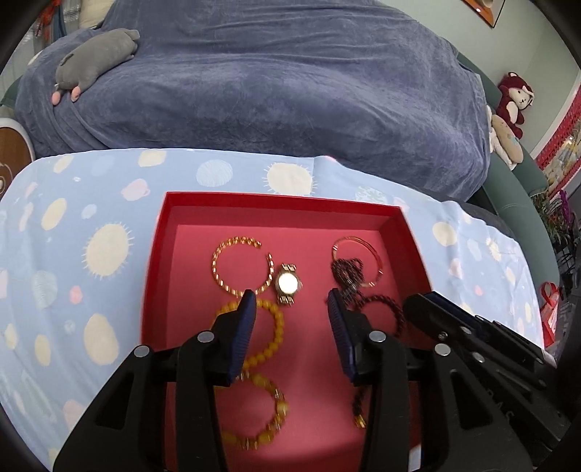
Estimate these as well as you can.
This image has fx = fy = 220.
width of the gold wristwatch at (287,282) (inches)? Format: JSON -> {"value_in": 1.0}
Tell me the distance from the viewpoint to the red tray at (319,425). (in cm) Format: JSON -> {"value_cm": 13.8}
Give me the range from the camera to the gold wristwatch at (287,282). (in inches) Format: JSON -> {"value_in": 7.5}
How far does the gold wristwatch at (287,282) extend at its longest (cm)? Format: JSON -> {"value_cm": 3.6}
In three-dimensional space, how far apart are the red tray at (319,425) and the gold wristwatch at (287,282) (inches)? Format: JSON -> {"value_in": 5.3}
